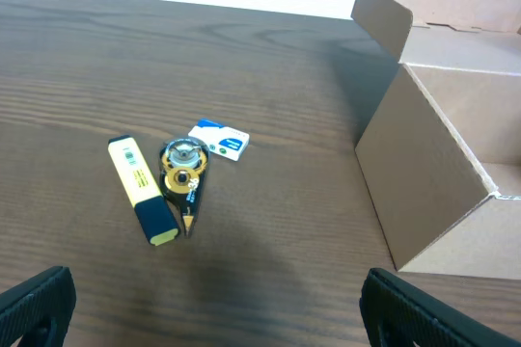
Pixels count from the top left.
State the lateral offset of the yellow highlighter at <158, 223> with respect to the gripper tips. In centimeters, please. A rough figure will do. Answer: About 4 centimeters to the left, I think.
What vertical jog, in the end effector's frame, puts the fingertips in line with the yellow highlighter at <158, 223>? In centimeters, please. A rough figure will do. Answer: You'd move 6 centimeters down.
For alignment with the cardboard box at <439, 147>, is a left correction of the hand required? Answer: no
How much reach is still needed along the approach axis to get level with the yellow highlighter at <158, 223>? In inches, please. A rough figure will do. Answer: Around 5 inches to go.
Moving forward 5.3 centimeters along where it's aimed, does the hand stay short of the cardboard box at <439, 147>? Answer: yes
